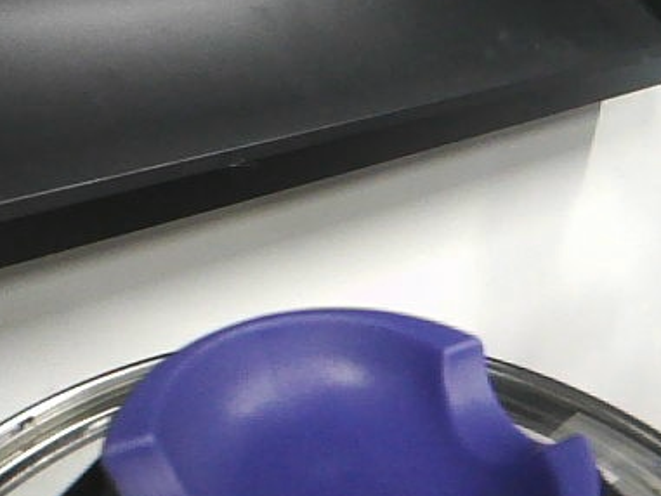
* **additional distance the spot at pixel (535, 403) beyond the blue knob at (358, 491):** 7.2 cm
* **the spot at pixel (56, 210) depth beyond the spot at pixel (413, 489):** 15.5 cm
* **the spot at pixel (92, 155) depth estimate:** 28.4 cm
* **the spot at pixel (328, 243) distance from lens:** 42.7 cm
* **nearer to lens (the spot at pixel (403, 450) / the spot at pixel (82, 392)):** The spot at pixel (403, 450)
